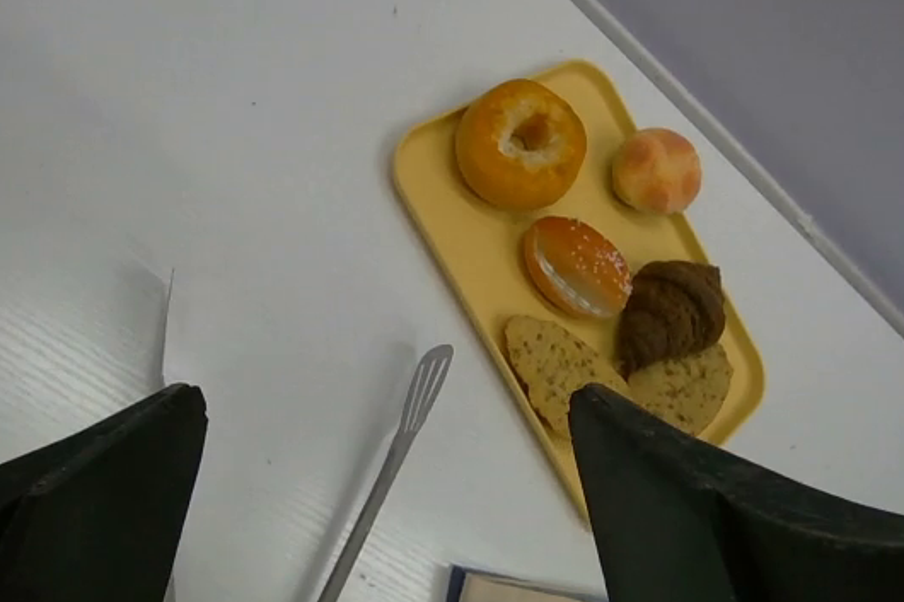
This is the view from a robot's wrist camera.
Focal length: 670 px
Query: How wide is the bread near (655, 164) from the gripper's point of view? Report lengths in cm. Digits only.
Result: 6.6
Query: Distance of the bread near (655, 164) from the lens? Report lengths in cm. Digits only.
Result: 48.0
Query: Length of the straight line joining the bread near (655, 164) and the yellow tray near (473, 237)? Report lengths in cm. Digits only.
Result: 15.2
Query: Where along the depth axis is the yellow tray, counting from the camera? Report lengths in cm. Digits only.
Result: 44.3
